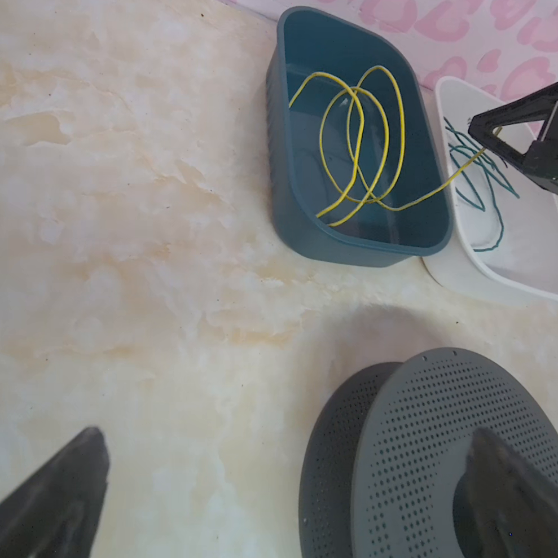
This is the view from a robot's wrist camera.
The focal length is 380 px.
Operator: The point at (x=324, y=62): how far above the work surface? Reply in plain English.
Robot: Measured up from the work surface, the point at (x=324, y=62) is at 25 millimeters.
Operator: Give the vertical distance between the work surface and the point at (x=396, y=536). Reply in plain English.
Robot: Measured up from the work surface, the point at (x=396, y=536) is at 67 millimeters.
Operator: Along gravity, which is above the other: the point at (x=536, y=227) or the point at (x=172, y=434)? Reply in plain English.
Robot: The one that's higher is the point at (x=536, y=227).
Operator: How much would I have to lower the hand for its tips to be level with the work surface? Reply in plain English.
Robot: The tool tip's height over the work surface is 178 millimeters.
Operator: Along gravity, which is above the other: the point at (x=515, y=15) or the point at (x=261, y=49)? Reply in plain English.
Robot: Of the point at (x=515, y=15) and the point at (x=261, y=49), the point at (x=515, y=15) is higher.
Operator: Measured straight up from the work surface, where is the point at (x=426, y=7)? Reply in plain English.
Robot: Measured up from the work surface, the point at (x=426, y=7) is at 74 millimeters.
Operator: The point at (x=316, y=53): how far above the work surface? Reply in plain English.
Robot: Measured up from the work surface, the point at (x=316, y=53) is at 30 millimeters.
